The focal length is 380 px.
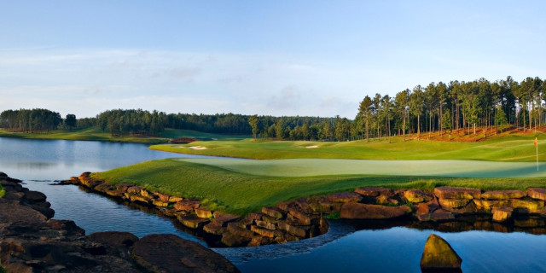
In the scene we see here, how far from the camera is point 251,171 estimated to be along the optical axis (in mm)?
36656

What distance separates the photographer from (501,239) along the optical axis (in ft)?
53.5

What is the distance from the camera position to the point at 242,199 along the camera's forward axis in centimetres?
2462

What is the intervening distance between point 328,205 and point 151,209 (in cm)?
1410

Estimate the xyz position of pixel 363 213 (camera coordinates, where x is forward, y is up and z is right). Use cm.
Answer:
(1995, -406, 474)

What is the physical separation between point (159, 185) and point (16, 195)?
10.8m

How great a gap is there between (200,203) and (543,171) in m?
27.0

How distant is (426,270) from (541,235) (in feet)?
25.7

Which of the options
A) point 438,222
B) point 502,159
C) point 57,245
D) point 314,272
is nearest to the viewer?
point 57,245

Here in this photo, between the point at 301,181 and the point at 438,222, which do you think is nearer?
the point at 438,222

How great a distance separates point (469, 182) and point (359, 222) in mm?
8447

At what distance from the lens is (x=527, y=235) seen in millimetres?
16781

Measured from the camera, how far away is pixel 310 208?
817 inches

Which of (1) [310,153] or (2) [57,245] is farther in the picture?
(1) [310,153]

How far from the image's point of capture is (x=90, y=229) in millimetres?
22125

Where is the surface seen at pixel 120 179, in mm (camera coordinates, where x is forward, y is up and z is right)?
(38781, -4406, -15574)

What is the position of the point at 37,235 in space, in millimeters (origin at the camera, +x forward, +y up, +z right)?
(11945, -3131, -7431)

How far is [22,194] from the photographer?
26.3 meters

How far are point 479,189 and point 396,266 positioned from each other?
1094 cm

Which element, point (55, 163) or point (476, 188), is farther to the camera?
point (55, 163)

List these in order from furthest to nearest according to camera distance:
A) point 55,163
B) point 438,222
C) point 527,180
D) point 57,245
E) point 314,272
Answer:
1. point 55,163
2. point 527,180
3. point 438,222
4. point 314,272
5. point 57,245

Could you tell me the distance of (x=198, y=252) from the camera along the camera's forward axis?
1253 centimetres

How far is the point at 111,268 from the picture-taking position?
10266mm
